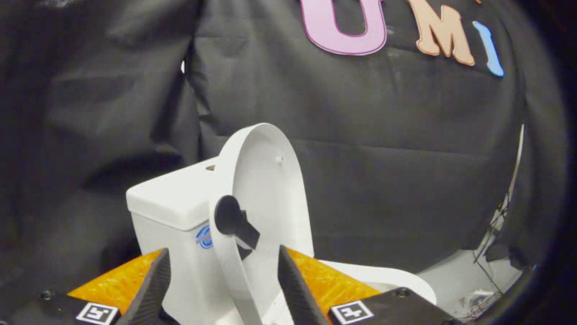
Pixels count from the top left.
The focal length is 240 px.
Prompt: Tell me how far into the scene the point at (332, 39) sits, measured from the camera. Roughly is fine. Say it as you would aloud.
Response: sixty-four centimetres

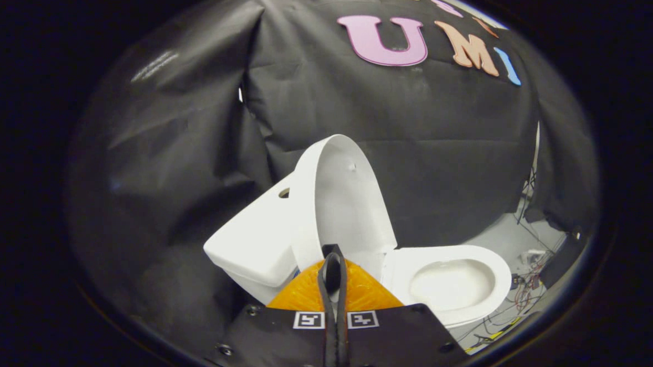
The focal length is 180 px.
Prompt: Tell me how far into the scene the point at (382, 129) sits, measured from the camera. Roughly is fine. Say it as you would aloud.
Response: fifty-six centimetres

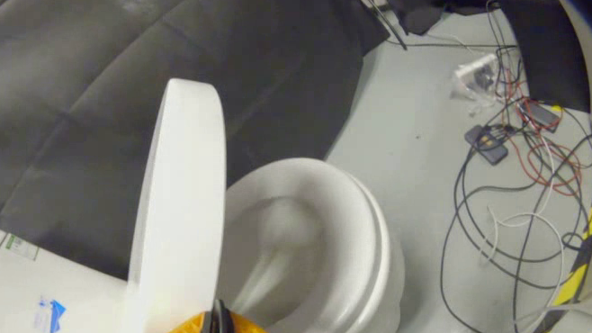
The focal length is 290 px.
Prompt: Tell me how far into the scene the point at (372, 247) sits, measured from the camera. Roughly is fine. Say it as you would aloud.
Response: twenty-five centimetres

